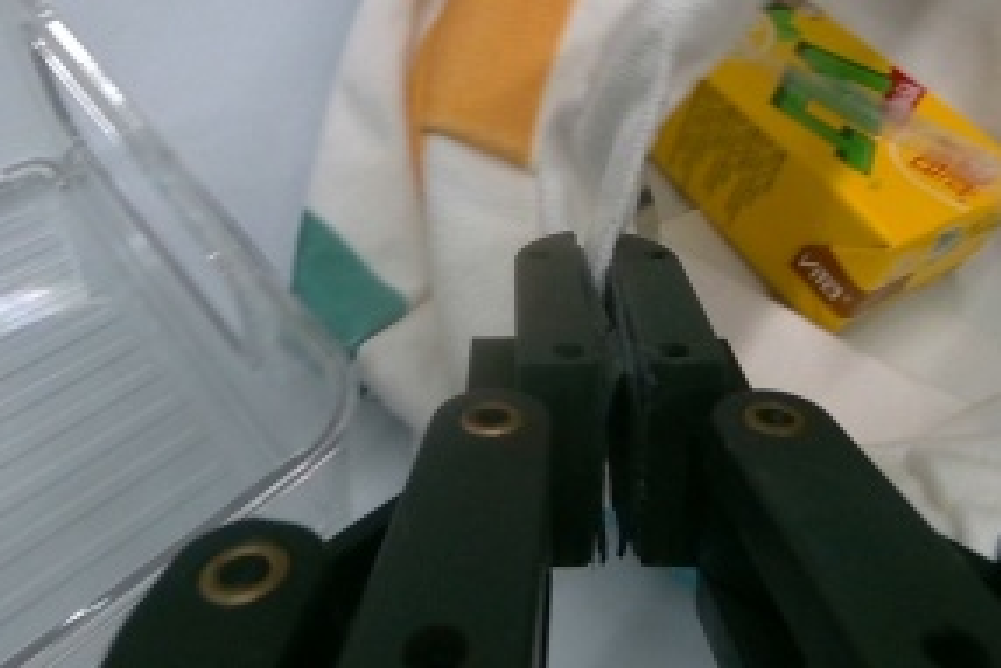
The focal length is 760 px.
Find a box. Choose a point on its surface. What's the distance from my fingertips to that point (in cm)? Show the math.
Where the fingertips would meet: at (583, 299), depth ≈ 11.4 cm
Box: at (848, 183), depth ≈ 19.2 cm
Ahead = object depth − fingertip depth = 19.2 − 11.4 = 7.8 cm
Right of the fingertips ≈ 7.4 cm
Down from the fingertips ≈ -2.4 cm
Straight-line distance = √(ahead² + right² + down²) = √(7.8² + 7.4² + (-2.4)²) = 11.0 cm
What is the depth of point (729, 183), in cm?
21.6
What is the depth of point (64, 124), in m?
0.219
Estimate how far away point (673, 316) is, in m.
0.088
